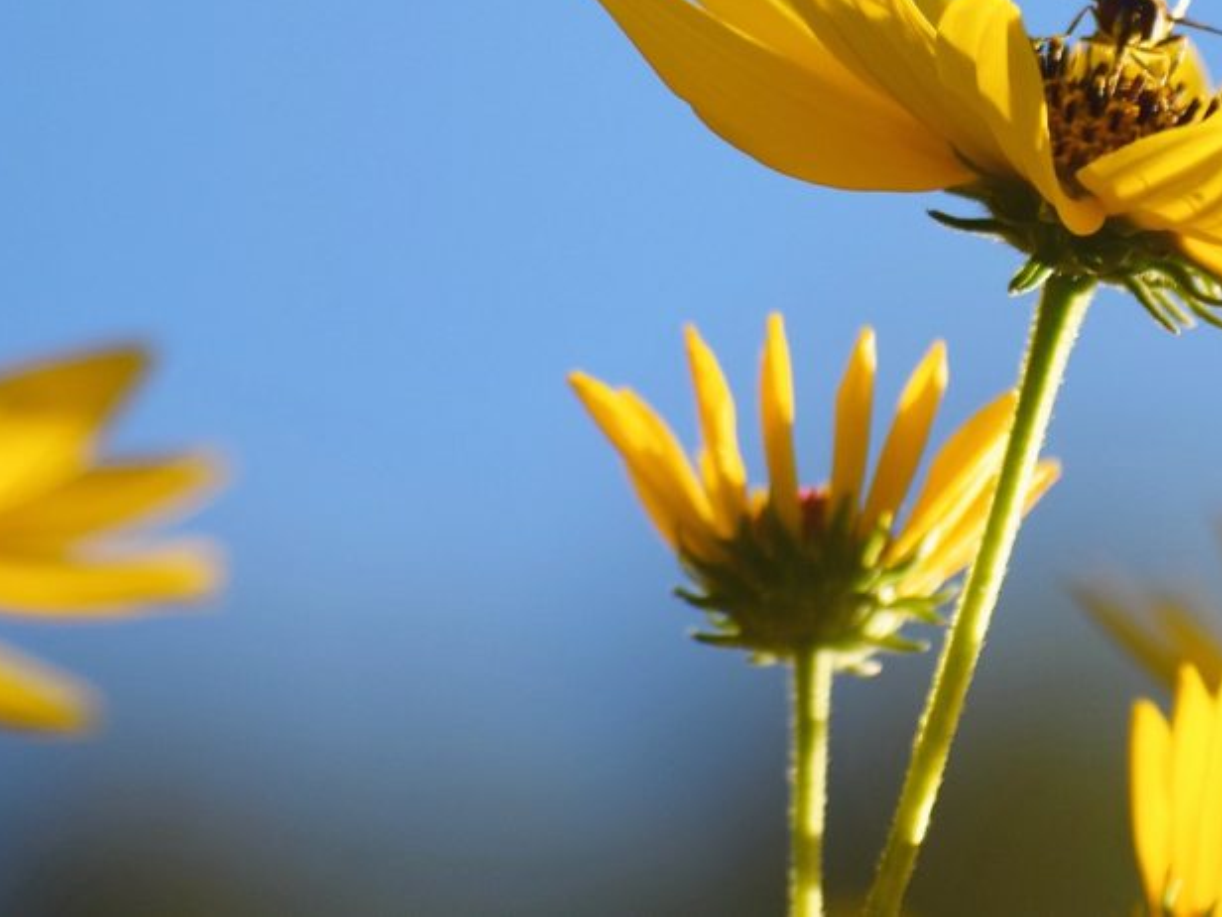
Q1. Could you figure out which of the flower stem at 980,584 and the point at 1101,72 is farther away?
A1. the point at 1101,72

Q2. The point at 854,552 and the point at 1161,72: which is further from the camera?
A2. the point at 1161,72

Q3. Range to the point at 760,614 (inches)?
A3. around 10.0 inches

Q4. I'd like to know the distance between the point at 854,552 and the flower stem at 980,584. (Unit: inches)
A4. around 1.4 inches

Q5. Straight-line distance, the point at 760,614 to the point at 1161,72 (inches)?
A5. around 3.1 inches

